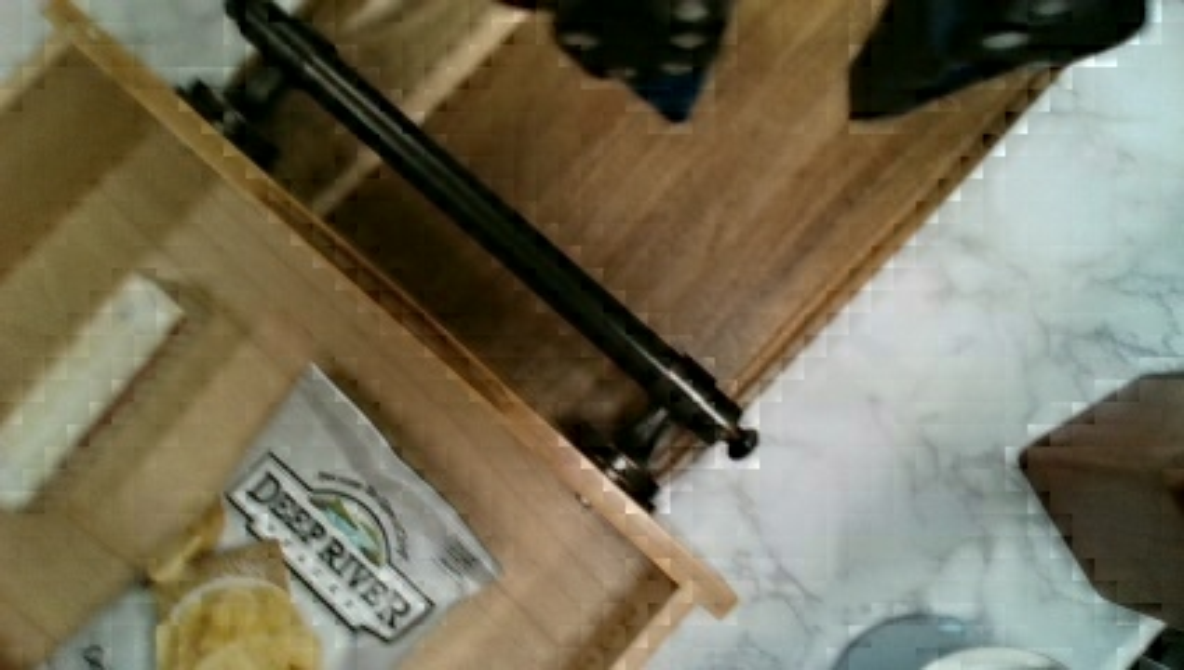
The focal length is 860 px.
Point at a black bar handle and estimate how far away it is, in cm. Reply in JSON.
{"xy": [294, 48], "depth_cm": 36.9}
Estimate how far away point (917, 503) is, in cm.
43.7
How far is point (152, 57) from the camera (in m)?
0.454
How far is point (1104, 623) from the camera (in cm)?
43.1
